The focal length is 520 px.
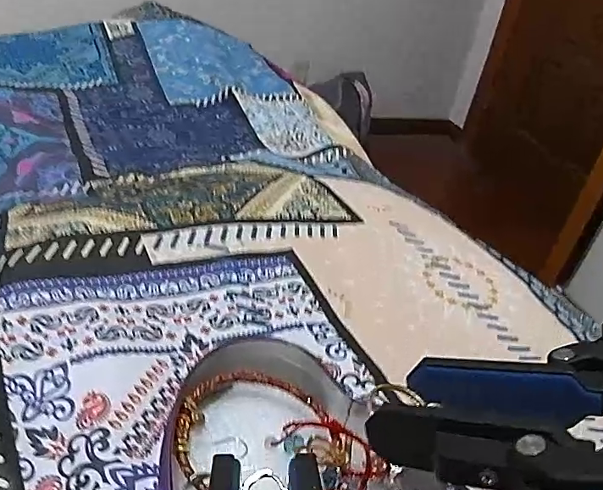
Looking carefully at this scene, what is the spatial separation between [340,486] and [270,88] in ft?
2.038

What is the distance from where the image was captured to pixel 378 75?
194.7 centimetres

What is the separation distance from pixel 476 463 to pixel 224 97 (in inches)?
23.99

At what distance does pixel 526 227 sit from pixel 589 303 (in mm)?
670

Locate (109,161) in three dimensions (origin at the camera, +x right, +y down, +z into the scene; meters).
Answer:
(-0.178, -0.083, 0.465)

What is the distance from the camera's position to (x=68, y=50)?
2.221ft

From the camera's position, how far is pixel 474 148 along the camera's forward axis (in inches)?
85.78

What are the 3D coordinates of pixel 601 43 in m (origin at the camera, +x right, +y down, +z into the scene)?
(1.054, -0.758, 1.530)

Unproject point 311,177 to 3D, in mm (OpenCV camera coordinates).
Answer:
(8, -55, 421)

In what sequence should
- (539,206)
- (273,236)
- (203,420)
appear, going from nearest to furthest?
(203,420) → (273,236) → (539,206)

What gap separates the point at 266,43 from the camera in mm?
1624

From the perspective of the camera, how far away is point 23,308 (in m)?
0.217

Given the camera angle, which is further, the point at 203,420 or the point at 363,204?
the point at 363,204

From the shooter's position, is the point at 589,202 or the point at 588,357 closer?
the point at 588,357

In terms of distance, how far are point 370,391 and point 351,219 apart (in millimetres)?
163

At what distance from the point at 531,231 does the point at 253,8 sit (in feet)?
3.988

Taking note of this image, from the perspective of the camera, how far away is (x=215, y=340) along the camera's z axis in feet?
0.788

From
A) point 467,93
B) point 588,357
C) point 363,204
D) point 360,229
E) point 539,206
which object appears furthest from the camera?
point 467,93

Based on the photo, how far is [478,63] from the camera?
2088 mm

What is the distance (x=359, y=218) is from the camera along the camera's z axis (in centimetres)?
37.9

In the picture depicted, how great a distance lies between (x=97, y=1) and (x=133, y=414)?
138.5cm

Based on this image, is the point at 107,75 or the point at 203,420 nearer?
the point at 203,420

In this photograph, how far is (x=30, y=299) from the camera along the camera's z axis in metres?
0.222
